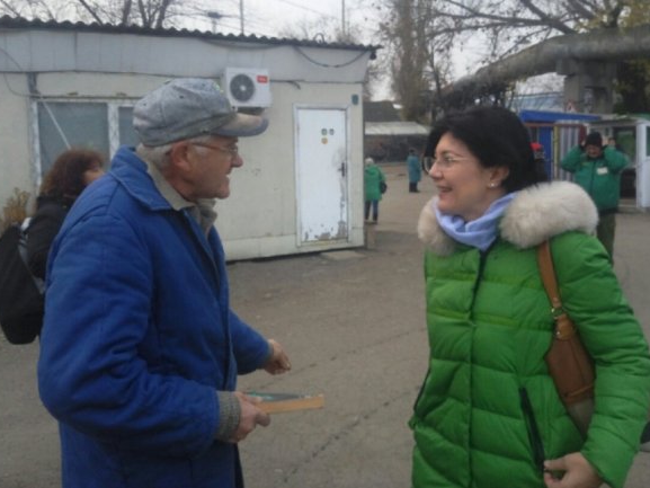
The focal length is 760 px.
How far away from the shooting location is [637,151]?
17.5 metres

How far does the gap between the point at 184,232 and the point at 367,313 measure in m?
5.94

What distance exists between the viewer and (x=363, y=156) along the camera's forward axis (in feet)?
37.9

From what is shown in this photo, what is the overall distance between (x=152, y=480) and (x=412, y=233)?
12620 mm

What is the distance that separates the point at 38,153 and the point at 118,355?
8125 millimetres

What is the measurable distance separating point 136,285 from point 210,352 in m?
0.30

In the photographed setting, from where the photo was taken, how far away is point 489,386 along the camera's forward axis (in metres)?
2.17

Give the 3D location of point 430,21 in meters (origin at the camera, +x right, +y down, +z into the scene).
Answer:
(3.58, -7.50, 25.58)

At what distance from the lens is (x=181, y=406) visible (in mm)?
1726

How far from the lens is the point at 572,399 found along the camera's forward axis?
2098mm

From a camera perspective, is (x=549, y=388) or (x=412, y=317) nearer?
(x=549, y=388)

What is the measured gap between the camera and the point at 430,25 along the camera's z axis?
1009 inches

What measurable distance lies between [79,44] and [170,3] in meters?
16.7

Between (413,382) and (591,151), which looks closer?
(413,382)

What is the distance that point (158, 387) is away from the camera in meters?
1.71

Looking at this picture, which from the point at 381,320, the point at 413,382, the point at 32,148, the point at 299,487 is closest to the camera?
the point at 299,487

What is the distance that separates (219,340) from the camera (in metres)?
1.96

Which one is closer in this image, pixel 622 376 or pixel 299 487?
pixel 622 376

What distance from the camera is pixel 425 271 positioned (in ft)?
8.11

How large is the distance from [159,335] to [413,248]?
10550 millimetres

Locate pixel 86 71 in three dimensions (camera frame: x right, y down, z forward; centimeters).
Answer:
(-293, -211, 930)

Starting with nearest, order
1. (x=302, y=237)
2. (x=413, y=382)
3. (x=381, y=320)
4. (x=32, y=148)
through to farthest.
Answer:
1. (x=413, y=382)
2. (x=381, y=320)
3. (x=32, y=148)
4. (x=302, y=237)

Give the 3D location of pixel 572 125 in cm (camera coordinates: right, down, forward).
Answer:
(613, -293, 1870)
